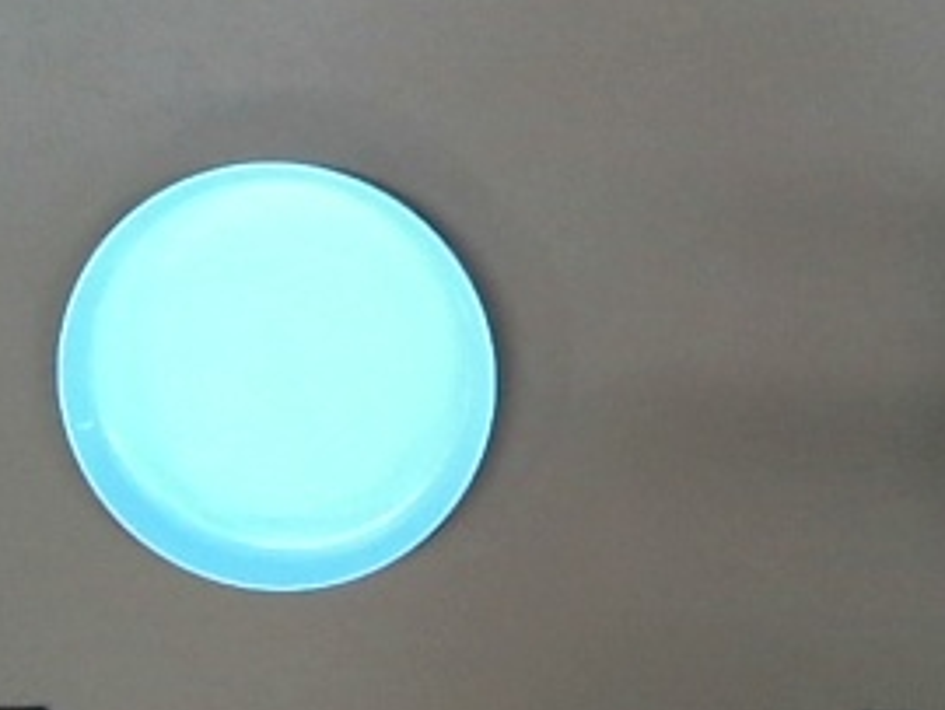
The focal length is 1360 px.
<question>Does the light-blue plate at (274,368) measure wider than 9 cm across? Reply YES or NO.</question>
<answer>YES</answer>
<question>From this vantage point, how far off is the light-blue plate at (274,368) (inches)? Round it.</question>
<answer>Around 23 in</answer>
